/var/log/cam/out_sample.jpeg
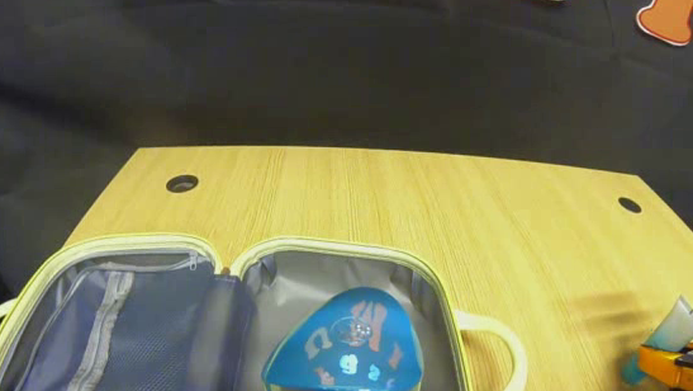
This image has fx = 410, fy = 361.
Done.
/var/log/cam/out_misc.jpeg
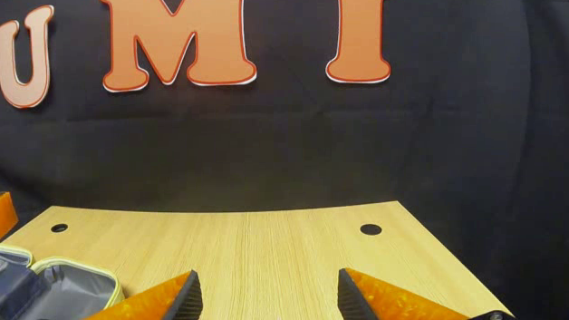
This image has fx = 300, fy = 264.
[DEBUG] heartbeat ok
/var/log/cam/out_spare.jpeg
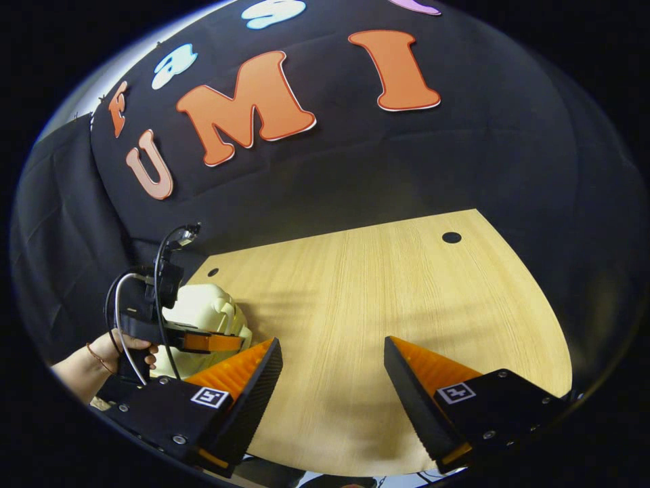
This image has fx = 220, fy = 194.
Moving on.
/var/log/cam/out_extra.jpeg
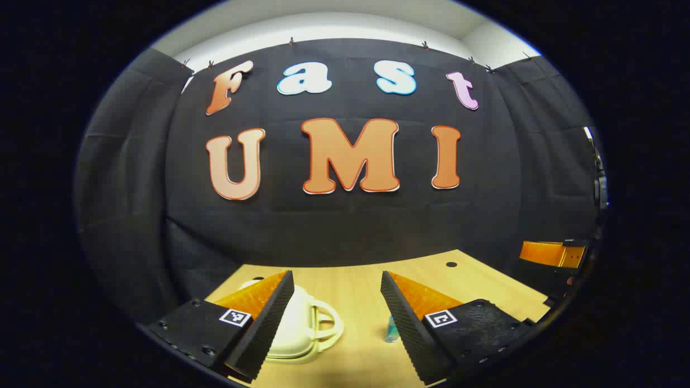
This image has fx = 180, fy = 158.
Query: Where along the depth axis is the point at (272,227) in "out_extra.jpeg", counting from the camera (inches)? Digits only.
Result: 25
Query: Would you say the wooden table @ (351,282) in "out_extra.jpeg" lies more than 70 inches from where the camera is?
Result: no
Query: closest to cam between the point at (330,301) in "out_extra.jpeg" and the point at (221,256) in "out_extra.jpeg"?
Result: point at (330,301) in "out_extra.jpeg"
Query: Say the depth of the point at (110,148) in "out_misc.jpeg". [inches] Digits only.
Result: 26
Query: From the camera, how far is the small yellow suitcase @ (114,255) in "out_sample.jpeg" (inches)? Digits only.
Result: 17
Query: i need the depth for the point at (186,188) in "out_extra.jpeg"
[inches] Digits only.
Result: 23
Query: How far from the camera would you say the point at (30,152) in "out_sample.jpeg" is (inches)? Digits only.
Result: 25
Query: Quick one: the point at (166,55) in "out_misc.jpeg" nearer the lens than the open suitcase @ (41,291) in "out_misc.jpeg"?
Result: no
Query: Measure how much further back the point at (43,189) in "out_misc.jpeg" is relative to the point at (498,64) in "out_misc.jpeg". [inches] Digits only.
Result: 4
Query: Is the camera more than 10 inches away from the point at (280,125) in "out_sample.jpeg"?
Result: yes
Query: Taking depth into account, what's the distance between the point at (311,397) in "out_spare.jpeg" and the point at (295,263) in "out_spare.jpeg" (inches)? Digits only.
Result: 17
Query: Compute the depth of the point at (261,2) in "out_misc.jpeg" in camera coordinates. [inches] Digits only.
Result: 22
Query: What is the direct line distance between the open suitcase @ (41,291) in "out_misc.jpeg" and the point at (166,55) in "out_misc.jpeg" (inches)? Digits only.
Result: 25
